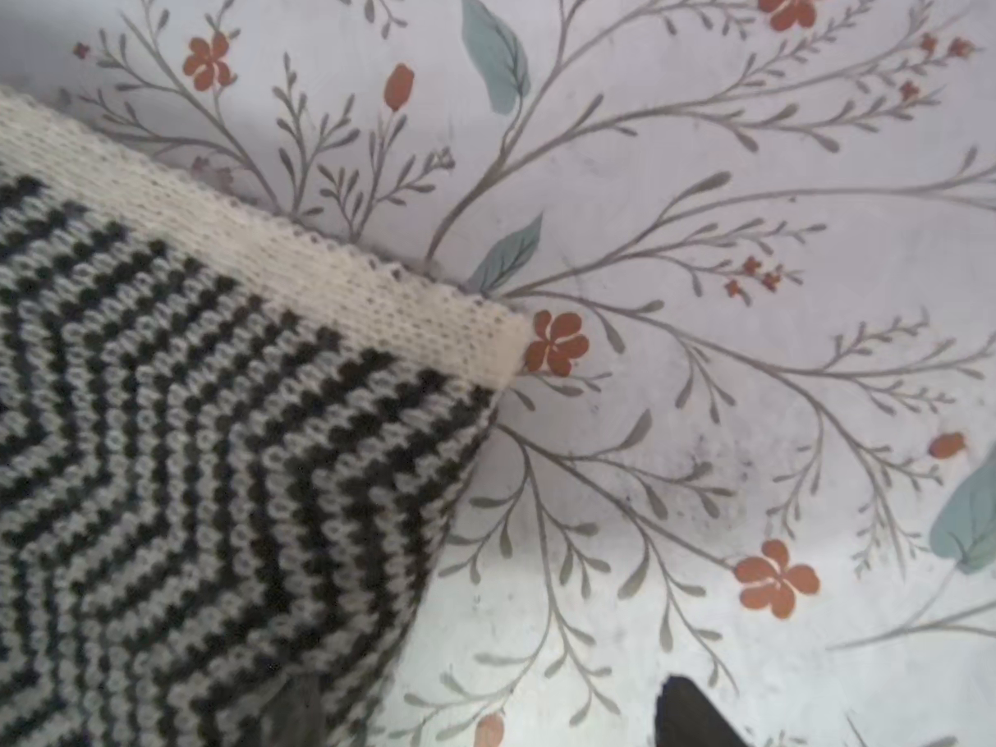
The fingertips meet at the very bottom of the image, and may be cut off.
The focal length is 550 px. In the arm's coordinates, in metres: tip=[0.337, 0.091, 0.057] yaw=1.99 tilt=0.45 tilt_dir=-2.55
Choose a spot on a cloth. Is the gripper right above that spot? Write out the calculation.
Cloth: pixel (94, 425)
Going straight down, the gripper lands at: (507, 608)
Gap right in the picture ≈ -0.099 m
Gap up in the picture ≈ 0.042 m
Picture right, in the arm's axes = (cos(yaw), sin(yaw)) = (cos(1.99), sin(1.99)) = (-0.407, 0.913)
Picture up, in the arm's axes = (-sin(yaw), cos(yaw)) = (-0.913, -0.407)
Move = gap right * picture right + gap up * picture up = -0.099 * (-0.407, 0.913) + 0.042 * (-0.913, -0.407) = (0.002, -0.107) m
New position = tip + move = (0.337, 0.091) + (0.002, -0.107) = (0.339, -0.016) m
Length of the move = sqrt(0.002^2 + (-0.107)^2) = 0.107 m
Lined up (within 0.02 m)? 0.107 >= 0.02, so no
